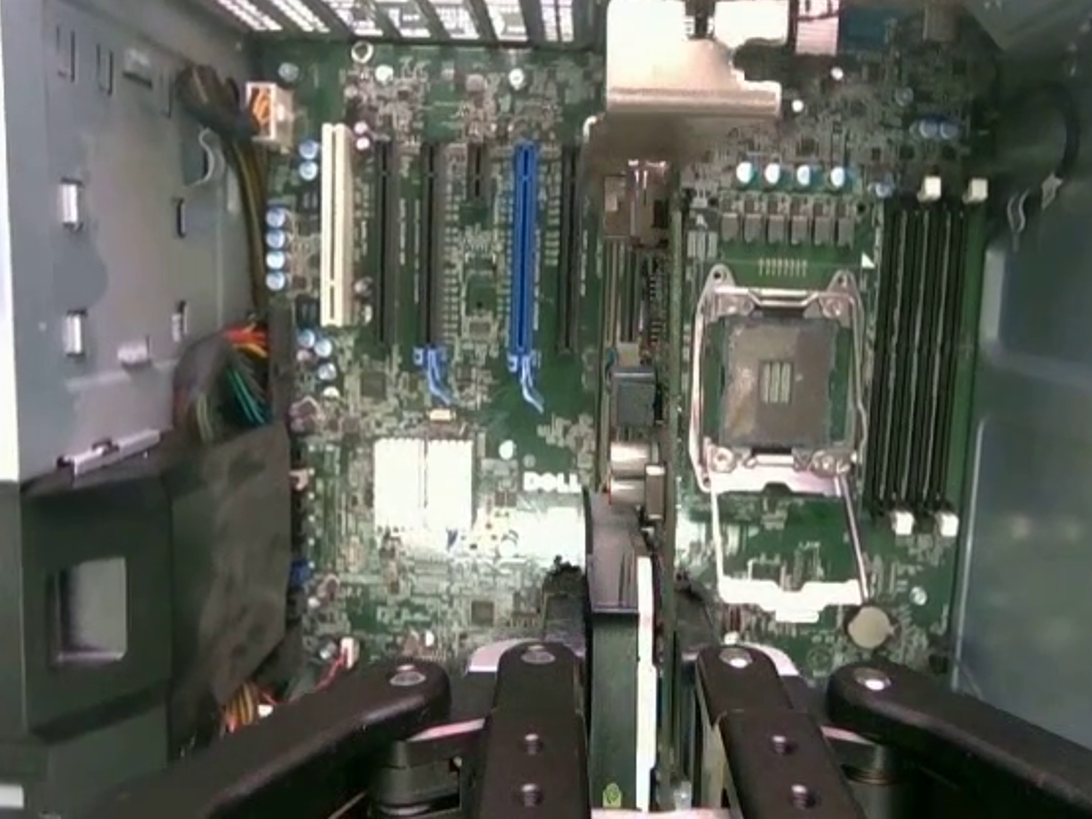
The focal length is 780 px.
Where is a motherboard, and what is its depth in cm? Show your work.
Location: (511, 313)
Opposite edges: (299, 340), (973, 340)
Apparent size = 973 - 299 = 674 px
Real size: about 30.4 cm
Distance from the camera = focal length * real size / apparent size = 780 * 30.4 / 674 = 35.2 cm
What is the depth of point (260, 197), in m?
0.340
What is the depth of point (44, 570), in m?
0.213
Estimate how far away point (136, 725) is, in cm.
23.7
